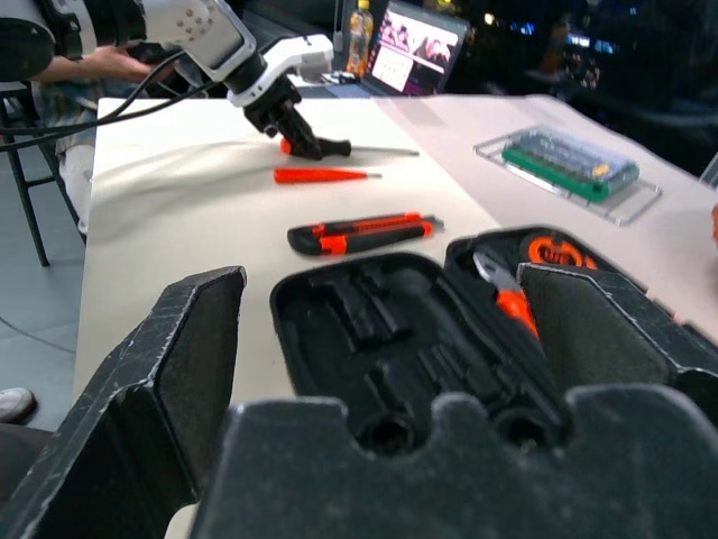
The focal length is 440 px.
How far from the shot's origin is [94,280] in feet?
1.071

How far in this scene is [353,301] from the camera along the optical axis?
318mm

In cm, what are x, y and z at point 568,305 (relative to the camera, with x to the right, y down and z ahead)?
(3.9, 0.7, 8.2)

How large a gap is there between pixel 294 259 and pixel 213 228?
82 millimetres

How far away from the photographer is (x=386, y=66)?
109.1 cm

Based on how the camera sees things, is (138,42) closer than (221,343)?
No

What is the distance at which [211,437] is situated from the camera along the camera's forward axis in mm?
71

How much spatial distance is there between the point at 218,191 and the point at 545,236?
31.0 centimetres

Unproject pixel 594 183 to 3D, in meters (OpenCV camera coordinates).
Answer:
(0.274, -0.096, 0.509)

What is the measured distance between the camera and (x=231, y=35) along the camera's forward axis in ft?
1.333

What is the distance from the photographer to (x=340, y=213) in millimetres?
440

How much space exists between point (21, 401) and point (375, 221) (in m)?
1.079

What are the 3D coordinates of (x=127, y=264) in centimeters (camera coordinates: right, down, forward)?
(-17.6, -0.2, 34.4)

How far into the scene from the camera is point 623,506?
1.49 inches

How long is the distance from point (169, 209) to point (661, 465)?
0.421 metres

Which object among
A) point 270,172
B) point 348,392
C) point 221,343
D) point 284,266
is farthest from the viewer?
point 270,172

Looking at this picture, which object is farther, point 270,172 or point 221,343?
point 270,172

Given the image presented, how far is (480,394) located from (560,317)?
193mm

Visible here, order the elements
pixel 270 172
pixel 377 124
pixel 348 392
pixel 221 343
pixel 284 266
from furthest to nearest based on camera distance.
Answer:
1. pixel 377 124
2. pixel 270 172
3. pixel 284 266
4. pixel 348 392
5. pixel 221 343

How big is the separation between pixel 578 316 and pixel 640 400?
1.25 inches

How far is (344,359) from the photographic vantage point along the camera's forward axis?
0.284m

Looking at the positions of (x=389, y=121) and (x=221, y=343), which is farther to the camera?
(x=389, y=121)

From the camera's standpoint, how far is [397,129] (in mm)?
633
